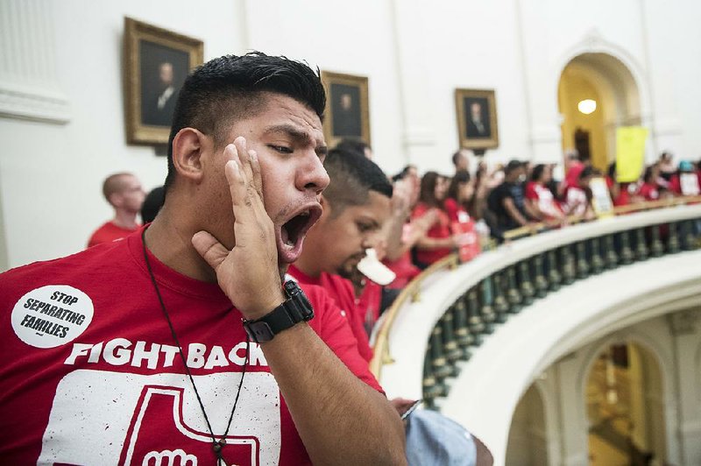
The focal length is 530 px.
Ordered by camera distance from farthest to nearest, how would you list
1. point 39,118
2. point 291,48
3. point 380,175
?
point 291,48 > point 39,118 > point 380,175

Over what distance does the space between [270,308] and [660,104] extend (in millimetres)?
14614

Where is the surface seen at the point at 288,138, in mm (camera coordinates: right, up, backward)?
(-123, 188, -1064)

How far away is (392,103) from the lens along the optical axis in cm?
907

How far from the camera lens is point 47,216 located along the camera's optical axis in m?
3.86

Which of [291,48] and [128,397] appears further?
[291,48]

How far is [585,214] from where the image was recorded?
7.49m

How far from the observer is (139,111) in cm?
491

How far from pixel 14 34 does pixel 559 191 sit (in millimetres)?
7053

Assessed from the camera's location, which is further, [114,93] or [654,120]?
[654,120]

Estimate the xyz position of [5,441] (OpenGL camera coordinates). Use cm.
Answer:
(-59, -36, -92)

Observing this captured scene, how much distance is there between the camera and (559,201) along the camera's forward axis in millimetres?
7918

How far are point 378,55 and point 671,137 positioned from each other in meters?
8.29

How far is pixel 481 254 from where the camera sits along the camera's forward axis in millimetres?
5328

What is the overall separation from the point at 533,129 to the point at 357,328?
10.2 meters

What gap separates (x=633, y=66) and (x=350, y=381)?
14513mm

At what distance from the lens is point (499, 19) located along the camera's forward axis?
432 inches

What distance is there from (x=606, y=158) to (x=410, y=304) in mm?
15657

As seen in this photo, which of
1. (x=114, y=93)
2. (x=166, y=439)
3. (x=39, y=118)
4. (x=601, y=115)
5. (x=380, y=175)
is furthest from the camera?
(x=601, y=115)

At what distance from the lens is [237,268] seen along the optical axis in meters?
0.91

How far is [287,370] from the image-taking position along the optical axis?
0.90 meters

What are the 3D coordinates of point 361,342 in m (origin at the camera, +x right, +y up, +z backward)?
(0.04, -0.40, -1.97)

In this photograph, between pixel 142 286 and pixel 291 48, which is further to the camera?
pixel 291 48
